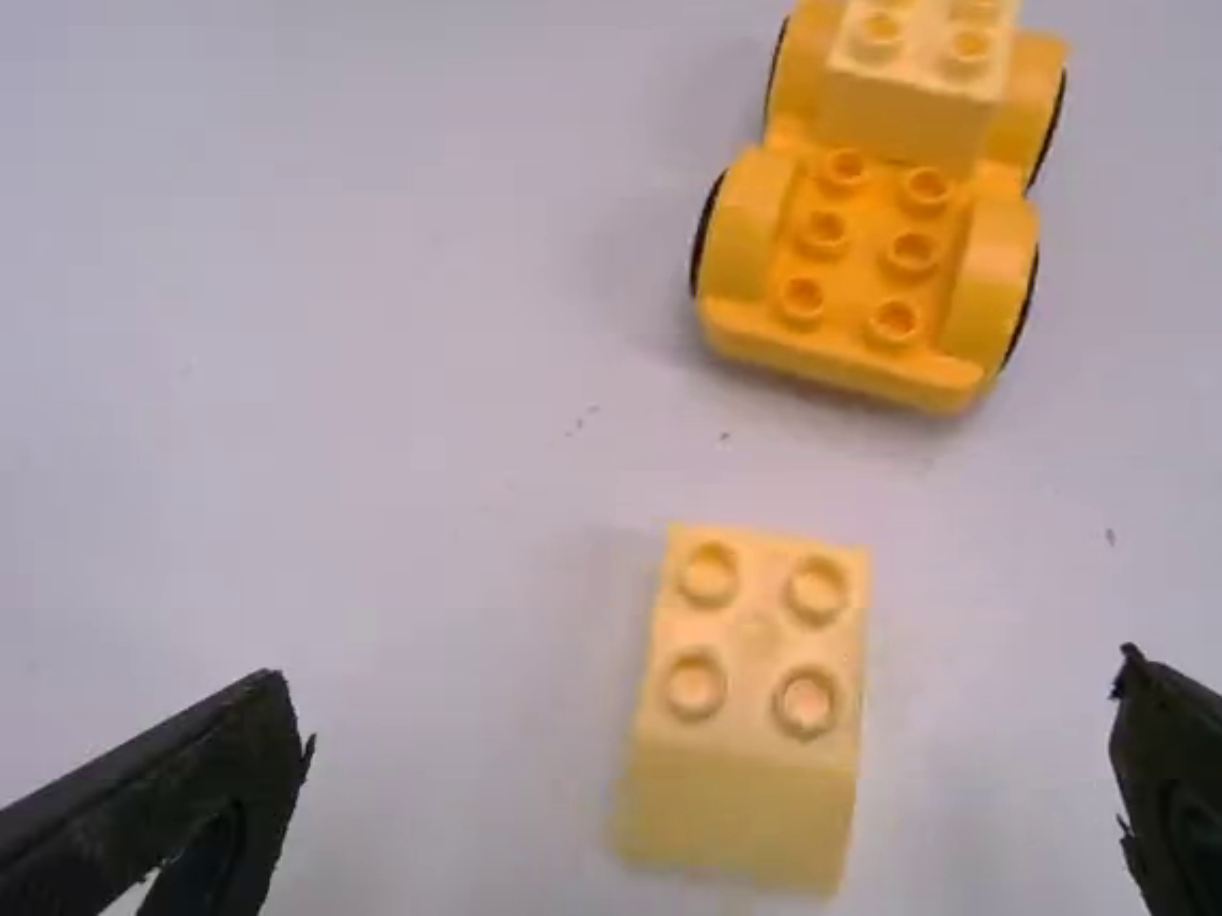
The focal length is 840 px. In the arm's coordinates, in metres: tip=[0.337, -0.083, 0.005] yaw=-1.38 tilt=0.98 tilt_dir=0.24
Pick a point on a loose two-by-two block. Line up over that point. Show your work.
Loose two-by-two block: at (750, 711)
Spot straight below the gripper: (720, 746)
Gap right in the image ≈ 0.004 m
Gap up in the image ≈ 0.005 m
Image right, in the arm's axes = (cos(yaw), sin(yaw)) = (cos(-1.38), sin(-1.38)) = (0.190, -0.982)
Image up, in the arm's axes = (-sin(yaw), cos(yaw)) = (0.982, 0.190)
Move = gap right · image right + gap up · image up = 0.004 · (0.190, -0.982) + 0.005 · (0.982, 0.190) = (0.006, -0.003) m
Goal = tip + move = (0.337, -0.083) + (0.006, -0.003) = (0.343, -0.086) m
Length of the move = √(0.006² + (-0.003)²) = 0.007 m
Lined up before the move (within 0.02 m)? 0.007 < 0.02, so yes
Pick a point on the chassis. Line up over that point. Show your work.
Chassis: at (867, 253)
Spot straight below the gripper: (720, 746)
Gap right in the image ≈ 0.029 m
Gap up in the image ≈ 0.085 m
Image right, in the arm's axes = (cos(yaw), sin(yaw)) = (cos(-1.38), sin(-1.38)) = (0.190, -0.982)
Image up, in the arm's axes = (-sin(yaw), cos(yaw)) = (0.982, 0.190)
Move = gap right · image right + gap up · image up = 0.029 · (0.190, -0.982) + 0.085 · (0.982, 0.190) = (0.089, -0.012) m
Goal = tip + move = (0.337, -0.083) + (0.089, -0.012) = (0.426, -0.095) m
Length of the move = √(0.089² + (-0.012)²) = 0.090 m
Lined up before the move (within 0.02 m)? 0.090 ≥ 0.02, so no
